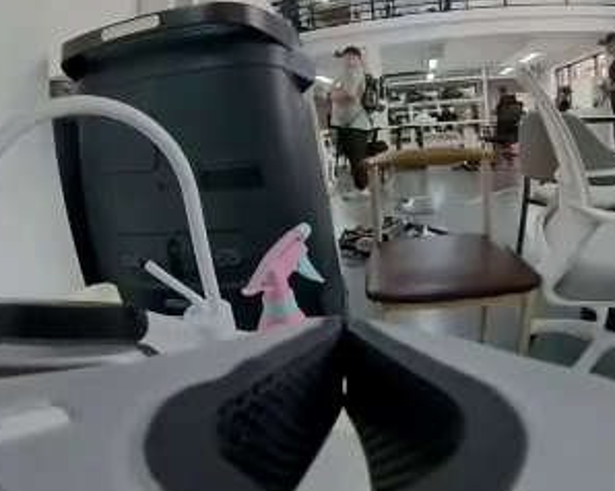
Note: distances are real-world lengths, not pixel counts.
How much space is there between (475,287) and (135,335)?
2.129 feet

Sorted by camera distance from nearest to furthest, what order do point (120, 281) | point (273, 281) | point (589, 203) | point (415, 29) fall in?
point (273, 281) < point (589, 203) < point (120, 281) < point (415, 29)

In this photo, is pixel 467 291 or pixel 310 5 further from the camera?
pixel 310 5

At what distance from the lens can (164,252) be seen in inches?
25.57

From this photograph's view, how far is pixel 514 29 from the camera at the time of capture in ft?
11.744

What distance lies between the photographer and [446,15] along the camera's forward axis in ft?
12.782

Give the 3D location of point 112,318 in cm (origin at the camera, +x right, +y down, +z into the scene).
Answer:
(-10.7, 4.4, 16.5)

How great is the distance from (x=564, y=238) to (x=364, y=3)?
593.0cm

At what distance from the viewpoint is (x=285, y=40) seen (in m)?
0.540

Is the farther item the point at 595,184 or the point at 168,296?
the point at 595,184

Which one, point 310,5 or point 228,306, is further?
point 310,5

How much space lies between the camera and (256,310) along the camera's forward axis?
2.173 feet

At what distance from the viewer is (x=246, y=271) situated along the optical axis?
646mm

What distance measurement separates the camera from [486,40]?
3.991 metres

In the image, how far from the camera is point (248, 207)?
0.600m

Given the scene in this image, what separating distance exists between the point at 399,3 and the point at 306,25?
184.0 centimetres

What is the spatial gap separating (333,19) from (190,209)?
6.136 meters

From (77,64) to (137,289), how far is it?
1.675 feet

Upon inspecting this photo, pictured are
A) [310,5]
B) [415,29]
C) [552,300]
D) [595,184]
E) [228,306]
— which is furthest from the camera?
[310,5]

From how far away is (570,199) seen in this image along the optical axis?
556 millimetres

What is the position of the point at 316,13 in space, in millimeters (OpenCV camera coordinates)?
(98, -4351, 4828)

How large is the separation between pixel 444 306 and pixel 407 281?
10.3 cm

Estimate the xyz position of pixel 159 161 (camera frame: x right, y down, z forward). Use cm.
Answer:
(-29.7, -15.5, 58.0)
